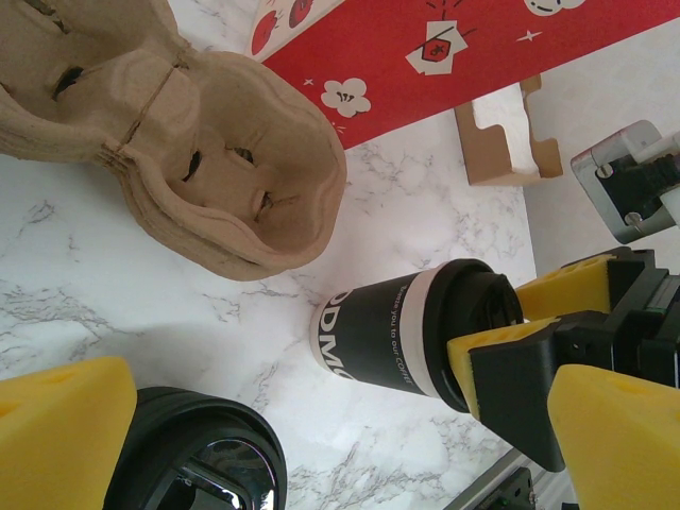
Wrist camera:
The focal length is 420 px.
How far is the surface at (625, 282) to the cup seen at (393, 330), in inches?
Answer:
About 4.8 inches
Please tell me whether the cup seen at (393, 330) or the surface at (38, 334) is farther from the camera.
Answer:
The cup seen at (393, 330)
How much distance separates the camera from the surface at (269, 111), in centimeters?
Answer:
About 22.9 centimeters
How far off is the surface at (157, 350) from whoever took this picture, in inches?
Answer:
About 9.1 inches
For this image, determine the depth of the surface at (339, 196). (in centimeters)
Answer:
About 23.7 centimeters
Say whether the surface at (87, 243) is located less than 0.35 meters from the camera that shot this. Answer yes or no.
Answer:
Yes
